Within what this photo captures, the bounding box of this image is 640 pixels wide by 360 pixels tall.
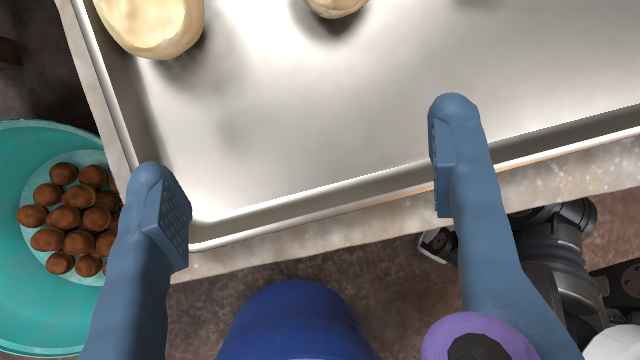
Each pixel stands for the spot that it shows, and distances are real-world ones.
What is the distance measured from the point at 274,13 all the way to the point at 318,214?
4.43 inches

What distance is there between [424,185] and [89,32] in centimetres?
18.7

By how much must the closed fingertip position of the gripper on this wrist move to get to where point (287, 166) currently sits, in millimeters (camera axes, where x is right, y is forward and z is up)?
(-11, 60, -1)

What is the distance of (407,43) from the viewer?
19.1 cm

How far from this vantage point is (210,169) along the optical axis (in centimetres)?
19.1

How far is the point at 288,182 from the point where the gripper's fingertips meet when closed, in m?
0.06

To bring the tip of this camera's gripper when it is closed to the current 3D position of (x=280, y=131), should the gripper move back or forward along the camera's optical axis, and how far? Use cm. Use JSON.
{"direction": "forward", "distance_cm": 5.6}

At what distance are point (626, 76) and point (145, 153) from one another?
0.946 ft

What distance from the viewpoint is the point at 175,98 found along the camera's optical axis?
0.602ft

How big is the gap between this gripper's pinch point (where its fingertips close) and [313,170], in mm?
62

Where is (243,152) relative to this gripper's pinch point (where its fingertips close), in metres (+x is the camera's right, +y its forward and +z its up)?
(-0.036, 0.056, 0.007)

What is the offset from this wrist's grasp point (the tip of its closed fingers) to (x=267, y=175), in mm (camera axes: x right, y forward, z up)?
(-23, 59, -6)

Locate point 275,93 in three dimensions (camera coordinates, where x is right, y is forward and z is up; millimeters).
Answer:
(-25, 188, 49)

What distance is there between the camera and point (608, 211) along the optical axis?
3.380ft

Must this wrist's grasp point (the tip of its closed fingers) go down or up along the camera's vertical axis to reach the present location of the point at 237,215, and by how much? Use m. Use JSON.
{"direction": "down", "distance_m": 0.030}

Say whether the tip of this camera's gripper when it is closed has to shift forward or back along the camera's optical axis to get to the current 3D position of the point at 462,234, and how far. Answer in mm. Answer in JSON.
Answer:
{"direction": "back", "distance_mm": 58}

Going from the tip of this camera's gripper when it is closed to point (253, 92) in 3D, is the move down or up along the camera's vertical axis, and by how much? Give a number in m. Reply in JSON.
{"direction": "up", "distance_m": 0.040}

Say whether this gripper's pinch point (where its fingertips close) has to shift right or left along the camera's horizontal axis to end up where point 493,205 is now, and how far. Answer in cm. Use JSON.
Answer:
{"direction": "right", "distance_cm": 5.0}

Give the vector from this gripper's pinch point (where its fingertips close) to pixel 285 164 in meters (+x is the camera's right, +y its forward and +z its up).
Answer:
(-0.012, 0.059, 0.000)

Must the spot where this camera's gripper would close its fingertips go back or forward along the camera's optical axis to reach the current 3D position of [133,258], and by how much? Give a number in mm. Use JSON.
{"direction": "back", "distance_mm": 40}
